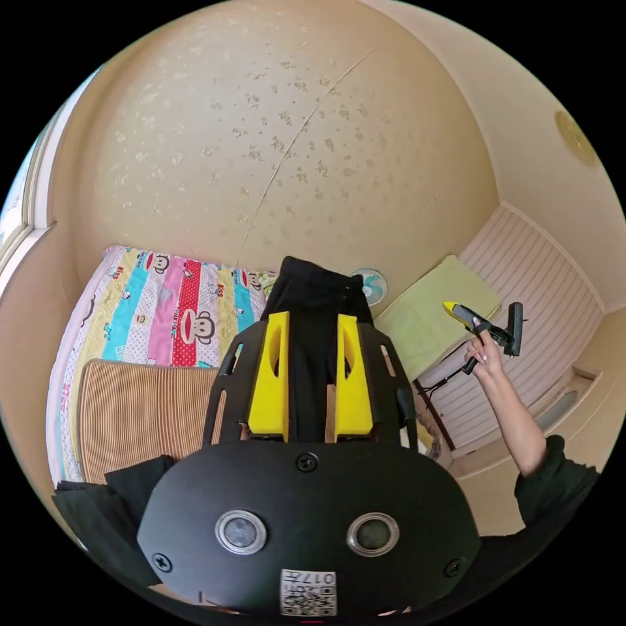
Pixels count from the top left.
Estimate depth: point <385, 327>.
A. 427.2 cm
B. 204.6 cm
B
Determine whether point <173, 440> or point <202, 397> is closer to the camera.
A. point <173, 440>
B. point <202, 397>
A
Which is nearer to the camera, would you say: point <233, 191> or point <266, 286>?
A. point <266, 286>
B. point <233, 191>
B
